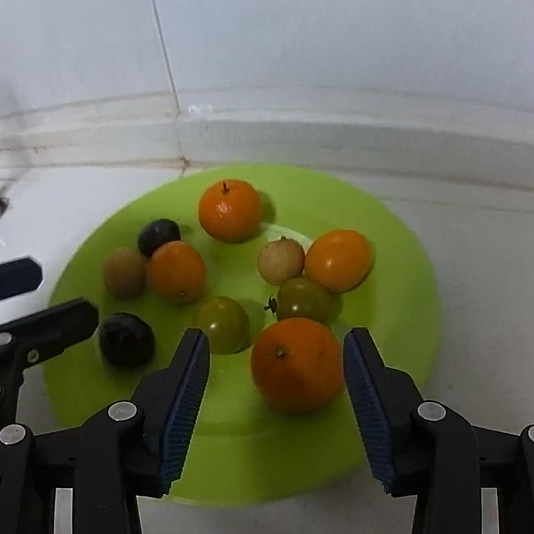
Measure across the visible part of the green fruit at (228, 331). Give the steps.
Real span ≈ 2.9 cm
Edge pixels: (208, 299), (240, 350)
Span in pixels = sqrt((240 - 208)^2 + (350 - 299)^2) = 60 px
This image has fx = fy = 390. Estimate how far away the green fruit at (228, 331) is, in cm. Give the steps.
Distance = focal length * real span / span in pixels = 390 * 2.9 / 60 = 18.9 cm
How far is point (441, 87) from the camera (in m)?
0.243
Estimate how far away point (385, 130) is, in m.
0.265
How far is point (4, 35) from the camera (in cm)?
27.4
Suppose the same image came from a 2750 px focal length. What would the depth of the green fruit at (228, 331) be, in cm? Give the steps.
Distance = focal length * real span / span in pixels = 2750 * 2.9 / 60 = 132.9 cm
